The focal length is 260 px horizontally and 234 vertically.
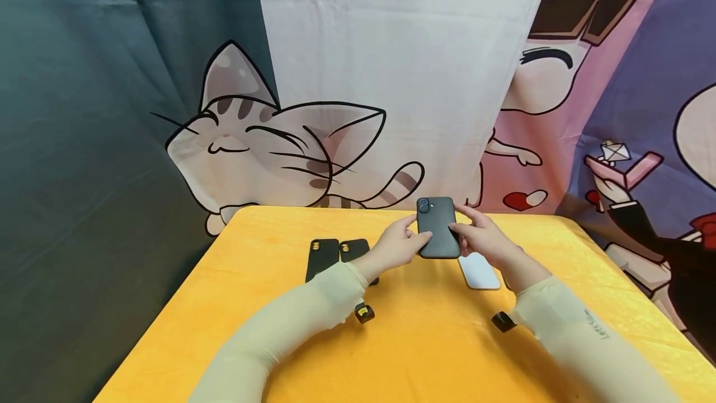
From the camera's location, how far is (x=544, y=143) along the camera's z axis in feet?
2.07

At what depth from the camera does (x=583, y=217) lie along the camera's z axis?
71.3 centimetres

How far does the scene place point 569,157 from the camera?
626 mm

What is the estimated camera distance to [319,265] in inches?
24.49

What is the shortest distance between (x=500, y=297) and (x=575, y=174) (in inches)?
15.84

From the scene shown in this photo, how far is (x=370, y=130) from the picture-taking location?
2.090 feet

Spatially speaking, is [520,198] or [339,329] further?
[520,198]

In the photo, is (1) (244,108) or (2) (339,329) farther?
(1) (244,108)

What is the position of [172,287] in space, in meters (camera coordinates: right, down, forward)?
(-0.410, 0.206, 0.571)

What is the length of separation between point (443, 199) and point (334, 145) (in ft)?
1.03

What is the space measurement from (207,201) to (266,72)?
380 millimetres

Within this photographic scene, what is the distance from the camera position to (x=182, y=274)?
59.6cm

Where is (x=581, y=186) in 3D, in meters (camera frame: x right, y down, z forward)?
(0.567, -0.045, 0.666)

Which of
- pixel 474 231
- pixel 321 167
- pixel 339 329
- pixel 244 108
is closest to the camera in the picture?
pixel 474 231

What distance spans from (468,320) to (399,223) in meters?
0.25

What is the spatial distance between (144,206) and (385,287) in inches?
20.42

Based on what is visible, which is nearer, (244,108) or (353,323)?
(353,323)

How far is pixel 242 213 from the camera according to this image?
79.7 centimetres

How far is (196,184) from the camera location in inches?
24.61

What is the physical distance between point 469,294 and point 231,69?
76.0 centimetres

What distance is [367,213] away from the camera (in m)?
0.80

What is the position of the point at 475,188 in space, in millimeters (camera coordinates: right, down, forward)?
(329, -44, 737)

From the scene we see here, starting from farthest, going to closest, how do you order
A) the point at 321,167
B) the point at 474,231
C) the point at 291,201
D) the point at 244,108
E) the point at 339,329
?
the point at 291,201 → the point at 321,167 → the point at 244,108 → the point at 339,329 → the point at 474,231
